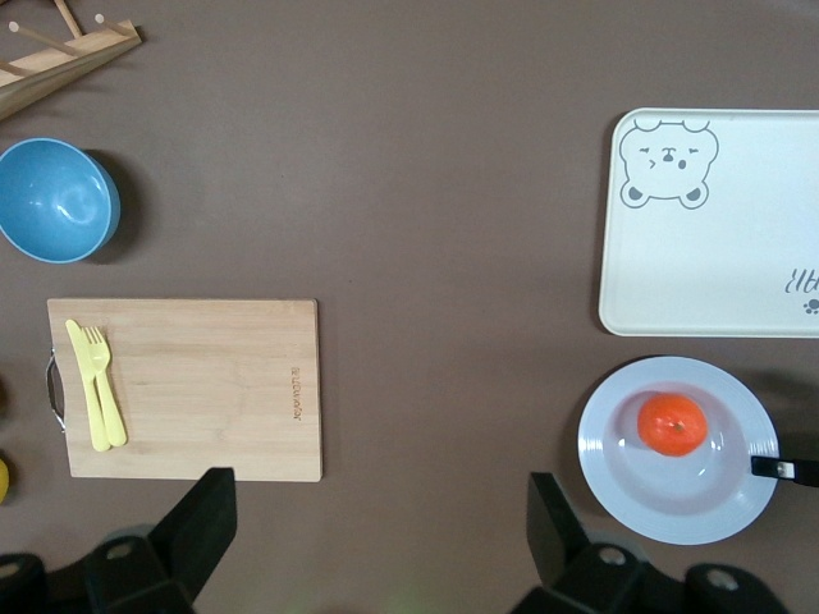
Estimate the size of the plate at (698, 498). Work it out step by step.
Physical span ≈ 24.9 cm
Edge pixels: (579, 450), (777, 450)
Span in pixels = 777 − 579 = 198 px
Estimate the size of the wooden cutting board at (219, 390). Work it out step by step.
Physical span ≈ 32.3 cm
Edge pixels: (64, 390), (318, 390)
Span in pixels = 318 − 64 = 254 px
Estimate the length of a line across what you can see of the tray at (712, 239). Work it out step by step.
Physical span ≈ 26.7 cm
Edge pixels: (708, 336), (711, 111)
Span in pixels = √((711 − 708)² + (336 − 111)²) = 225 px
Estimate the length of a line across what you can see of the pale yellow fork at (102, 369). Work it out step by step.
Physical span ≈ 15.7 cm
Edge pixels: (93, 326), (119, 446)
Span in pixels = √((119 − 93)² + (446 − 326)²) = 123 px
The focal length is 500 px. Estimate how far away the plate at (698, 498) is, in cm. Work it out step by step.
Depth = focal length × physical span ÷ span in pixels = 500 × 24.9 ÷ 198 = 62.9 cm
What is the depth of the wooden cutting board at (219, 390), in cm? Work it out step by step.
Depth = focal length × physical span ÷ span in pixels = 500 × 32.3 ÷ 254 = 63.6 cm
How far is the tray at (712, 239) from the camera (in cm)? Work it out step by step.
Depth = focal length × physical span ÷ span in pixels = 500 × 26.7 ÷ 225 = 59.3 cm
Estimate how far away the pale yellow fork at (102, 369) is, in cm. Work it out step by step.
Depth = focal length × physical span ÷ span in pixels = 500 × 15.7 ÷ 123 = 63.8 cm
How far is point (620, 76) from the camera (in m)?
0.561
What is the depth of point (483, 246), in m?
0.598
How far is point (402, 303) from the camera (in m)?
0.611
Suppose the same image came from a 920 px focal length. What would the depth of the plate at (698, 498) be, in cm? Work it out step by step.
Depth = focal length × physical span ÷ span in pixels = 920 × 24.9 ÷ 198 = 115.7 cm
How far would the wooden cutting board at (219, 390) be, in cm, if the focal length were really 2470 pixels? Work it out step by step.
Depth = focal length × physical span ÷ span in pixels = 2470 × 32.3 ÷ 254 = 314.1 cm
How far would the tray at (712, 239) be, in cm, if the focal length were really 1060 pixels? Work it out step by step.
Depth = focal length × physical span ÷ span in pixels = 1060 × 26.7 ÷ 225 = 125.8 cm
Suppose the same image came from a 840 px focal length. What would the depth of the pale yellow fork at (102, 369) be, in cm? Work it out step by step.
Depth = focal length × physical span ÷ span in pixels = 840 × 15.7 ÷ 123 = 107.2 cm
